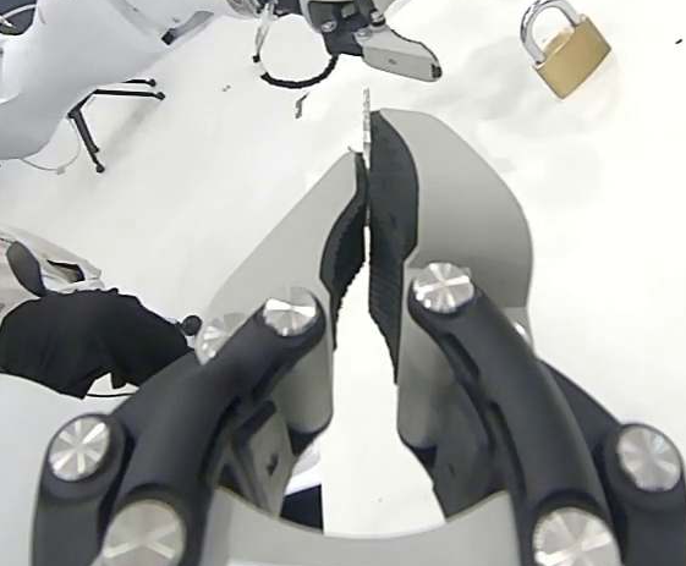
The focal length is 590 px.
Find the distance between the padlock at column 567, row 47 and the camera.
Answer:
~335 millimeters
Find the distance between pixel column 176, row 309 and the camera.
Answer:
~2236 millimeters
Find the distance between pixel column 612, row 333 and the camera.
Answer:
~274 millimeters
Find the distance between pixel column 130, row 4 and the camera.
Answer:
~409 millimeters
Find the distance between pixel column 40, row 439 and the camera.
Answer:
~453 millimeters
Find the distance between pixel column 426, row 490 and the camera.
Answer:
~316 millimeters
